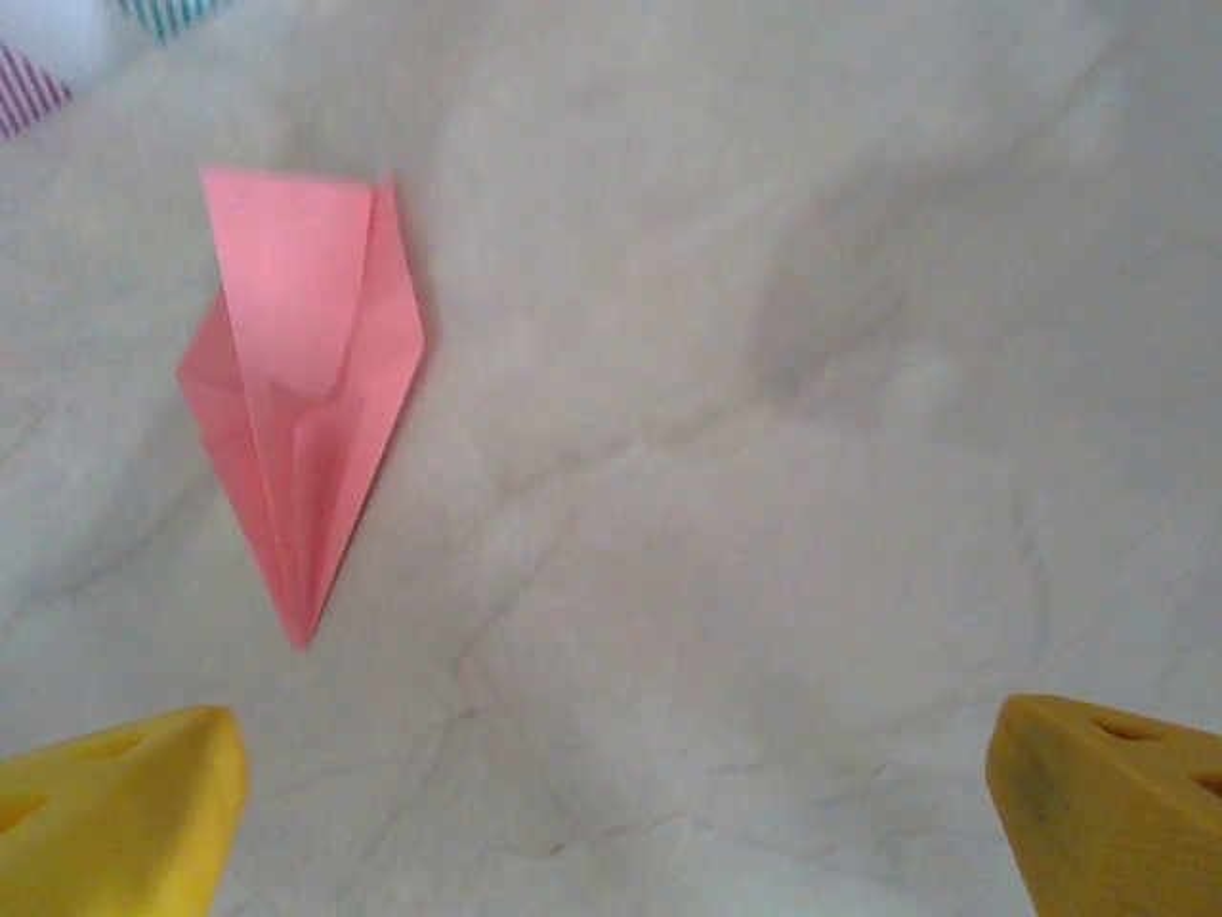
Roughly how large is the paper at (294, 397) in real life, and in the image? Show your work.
Actual size ≈ 17.9 cm
Edges: (269, 590), (324, 179)
Size in the image = sqrt((324 - 269)^2 + (590 - 179)^2) = 415 px
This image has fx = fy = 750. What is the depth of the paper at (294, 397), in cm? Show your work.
Distance from the camera = focal length * actual size / size in the image = 750 * 17.9 / 415 = 32.3 cm
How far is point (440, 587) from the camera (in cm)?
28.7
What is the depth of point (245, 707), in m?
0.317
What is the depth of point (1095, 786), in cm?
7.5
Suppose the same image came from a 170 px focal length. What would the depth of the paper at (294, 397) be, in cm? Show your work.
Distance from the camera = focal length * actual size / size in the image = 170 * 17.9 / 415 = 7.3 cm
